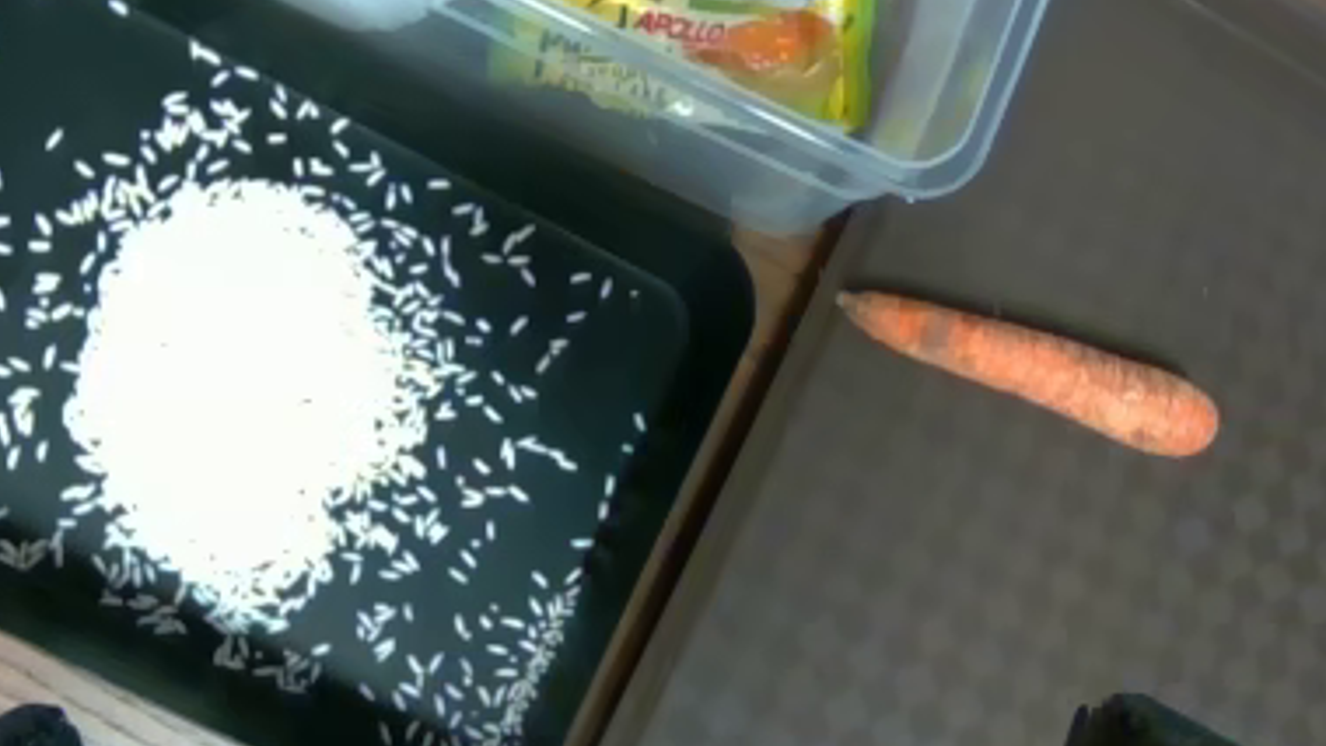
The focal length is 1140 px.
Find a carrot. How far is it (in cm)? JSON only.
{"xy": [1103, 390], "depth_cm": 38.1}
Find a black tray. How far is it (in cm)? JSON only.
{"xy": [1250, 211], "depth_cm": 41.6}
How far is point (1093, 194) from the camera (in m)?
0.407
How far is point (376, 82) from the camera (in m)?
0.355
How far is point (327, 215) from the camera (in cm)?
35.8
